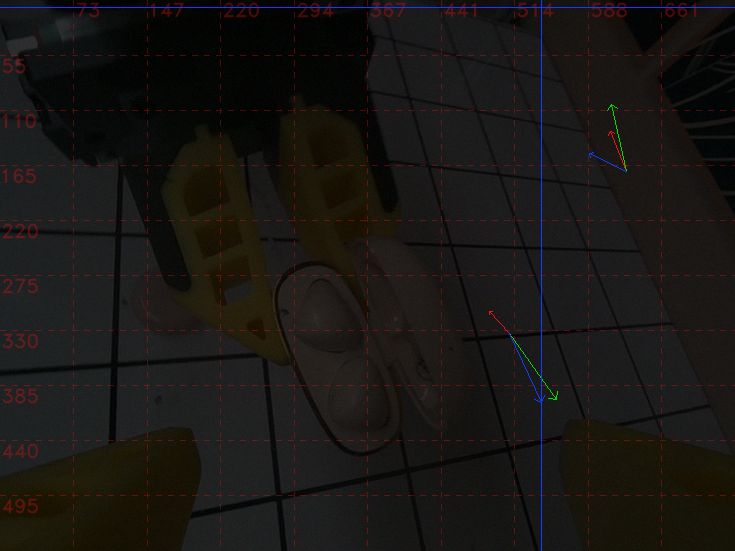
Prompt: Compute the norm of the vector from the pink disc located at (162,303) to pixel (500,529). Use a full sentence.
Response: The real-world distance between the pink disc located at (162,303) and pixel (500,529) is approximately 31.2 centimeters.

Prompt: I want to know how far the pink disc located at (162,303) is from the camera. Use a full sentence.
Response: From where the picture was taken, the pink disc located at (162,303) is about 32.7 centimeters away.

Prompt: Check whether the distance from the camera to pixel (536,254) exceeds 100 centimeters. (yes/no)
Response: No

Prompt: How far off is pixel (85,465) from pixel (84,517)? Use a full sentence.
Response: The actual distance between pixel (84,517) and pixel (85,465) is close to 1.6 centimeters.

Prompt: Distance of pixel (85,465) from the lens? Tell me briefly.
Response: Measured from the camera, pixel (85,465) is 7.3 centimeters away.

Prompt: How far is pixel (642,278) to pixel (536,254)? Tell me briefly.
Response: Pixel (642,278) and pixel (536,254) sit about 16.9 centimeters from each other.

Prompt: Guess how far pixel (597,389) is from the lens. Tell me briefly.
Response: Pixel (597,389) has a depth from the camera of 45.9 centimeters.

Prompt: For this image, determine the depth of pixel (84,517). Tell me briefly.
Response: Pixel (84,517) is at a depth of 6.0 centimeters.

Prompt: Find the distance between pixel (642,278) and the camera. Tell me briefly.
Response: Measured from the camera, pixel (642,278) is 56.8 centimeters away.

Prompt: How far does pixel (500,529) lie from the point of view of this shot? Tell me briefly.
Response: Measured from the camera, pixel (500,529) is 35.6 centimeters away.

